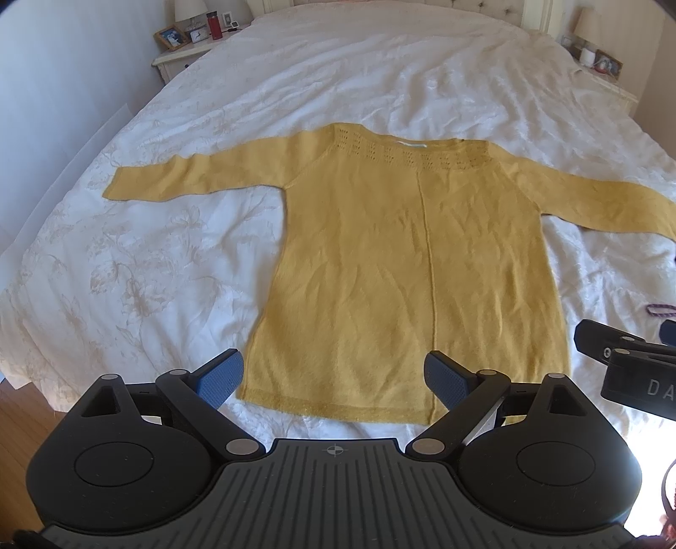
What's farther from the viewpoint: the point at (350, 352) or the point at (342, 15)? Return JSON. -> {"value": "point at (342, 15)"}
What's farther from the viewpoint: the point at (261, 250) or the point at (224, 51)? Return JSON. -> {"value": "point at (224, 51)"}
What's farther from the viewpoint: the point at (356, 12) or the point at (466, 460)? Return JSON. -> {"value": "point at (356, 12)"}
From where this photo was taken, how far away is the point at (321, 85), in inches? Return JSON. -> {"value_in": 26.2}
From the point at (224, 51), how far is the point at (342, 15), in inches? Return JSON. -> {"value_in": 22.9}
